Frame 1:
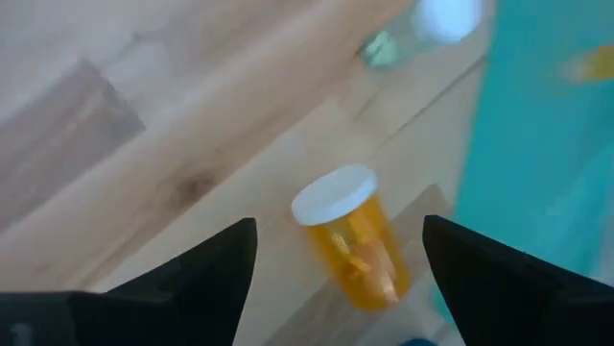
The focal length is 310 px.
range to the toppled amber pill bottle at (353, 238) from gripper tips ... 1.7 in
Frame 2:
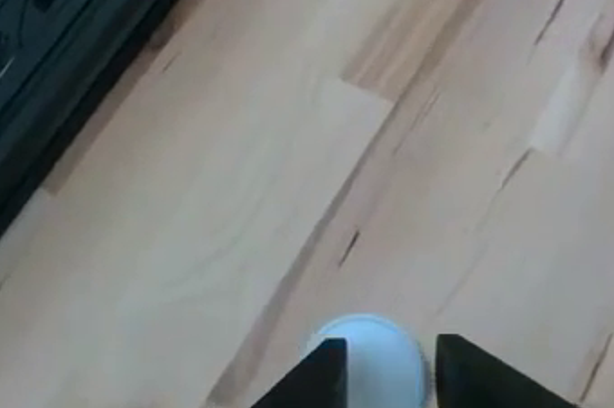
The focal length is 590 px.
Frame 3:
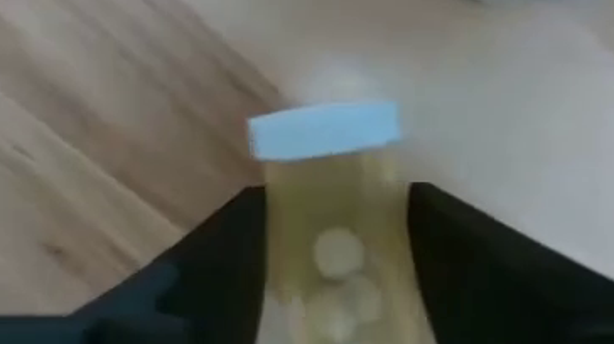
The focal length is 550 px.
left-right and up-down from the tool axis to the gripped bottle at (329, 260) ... 0.0 in to the left, 0.4 in down
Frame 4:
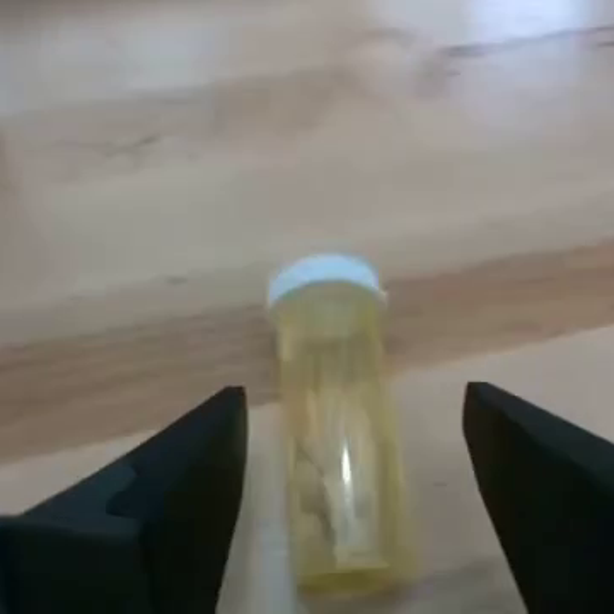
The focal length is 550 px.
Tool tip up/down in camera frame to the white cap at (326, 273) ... Up
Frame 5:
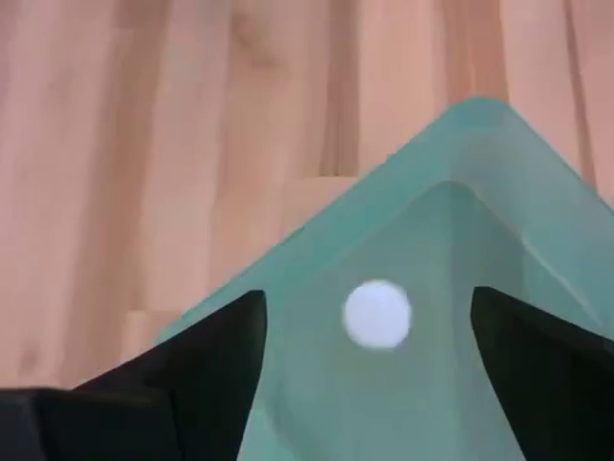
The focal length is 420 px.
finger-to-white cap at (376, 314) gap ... 4.9 in
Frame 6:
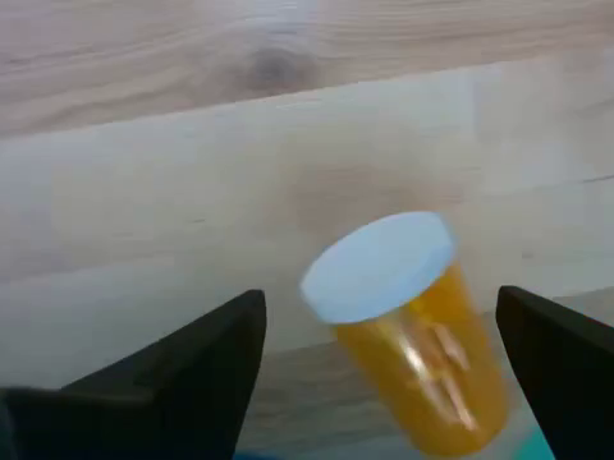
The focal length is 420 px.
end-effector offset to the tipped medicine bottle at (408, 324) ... 0.4 in to the right, 0.4 in down, 0.3 in forward
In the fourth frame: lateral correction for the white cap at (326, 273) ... 0.2 in to the left
